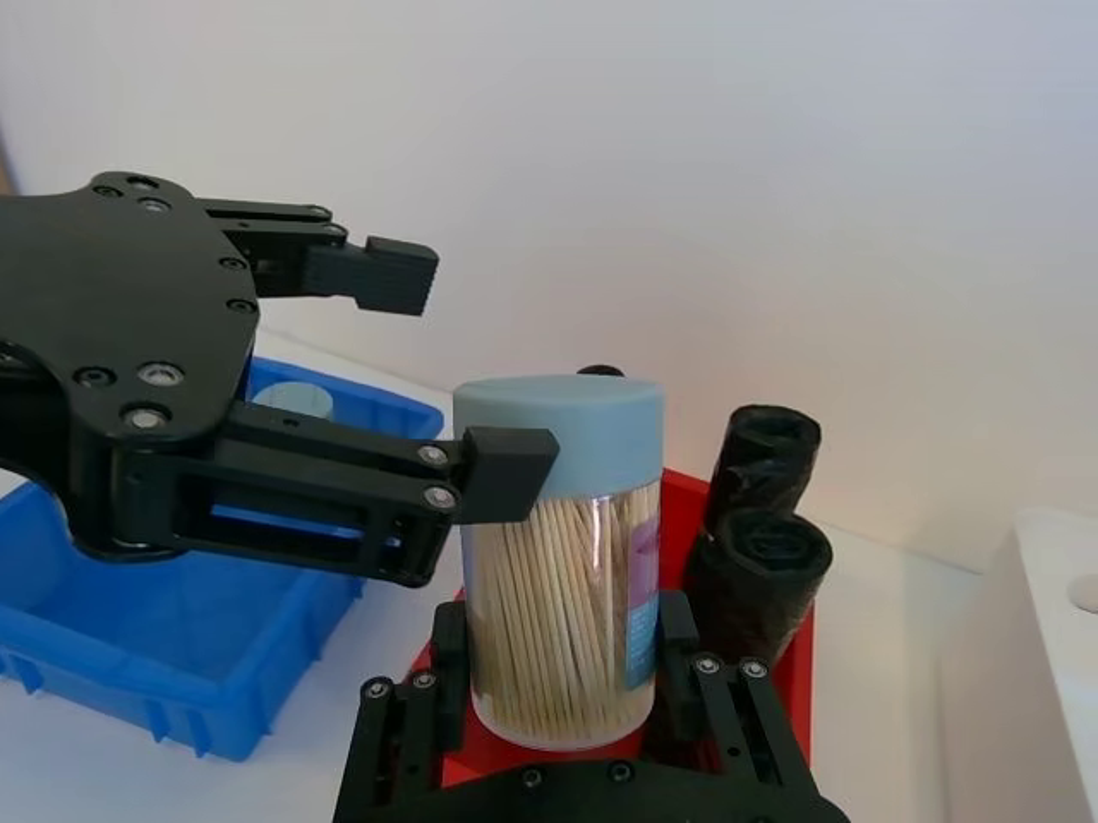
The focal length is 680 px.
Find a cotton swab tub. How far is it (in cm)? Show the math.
Location: (558, 568)
Endpoints: (464, 568), (658, 556)
Span in pixels = sqrt((658 - 464)^2 + (568 - 556)^2) = 194 px
Actual span ≈ 3.7 cm
Depth = focal length * actual span / span in pixels = 680 * 3.7 / 194 = 13.0 cm
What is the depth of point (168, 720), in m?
0.31
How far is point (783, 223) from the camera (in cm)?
42.4
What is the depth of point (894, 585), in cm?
47.4
